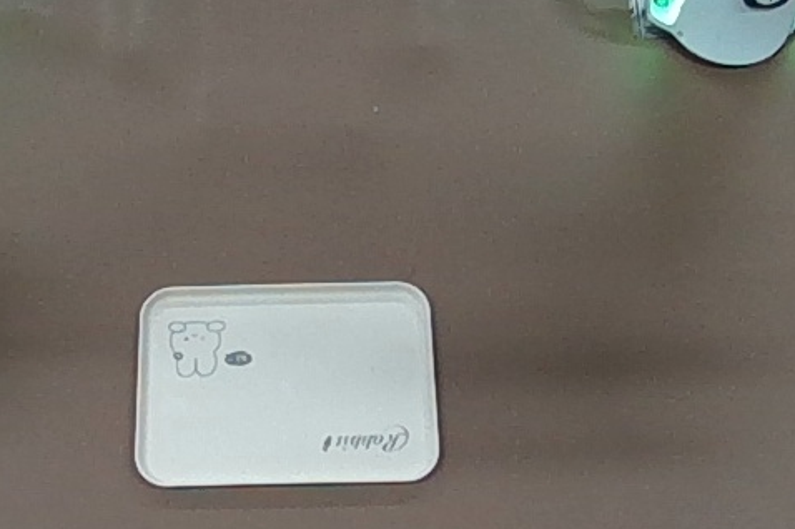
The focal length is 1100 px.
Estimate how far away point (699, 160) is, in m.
1.22
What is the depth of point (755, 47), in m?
1.23
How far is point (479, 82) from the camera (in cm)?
126.6
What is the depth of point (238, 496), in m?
1.10
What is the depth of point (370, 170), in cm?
122.7
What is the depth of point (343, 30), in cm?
127.9
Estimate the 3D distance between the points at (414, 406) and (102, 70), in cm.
54.9
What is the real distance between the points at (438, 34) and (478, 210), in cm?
23.2
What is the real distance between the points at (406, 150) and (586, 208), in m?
0.21
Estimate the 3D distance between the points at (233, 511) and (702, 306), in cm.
54.1
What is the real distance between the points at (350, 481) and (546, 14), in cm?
62.5
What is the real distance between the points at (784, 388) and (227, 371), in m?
0.57
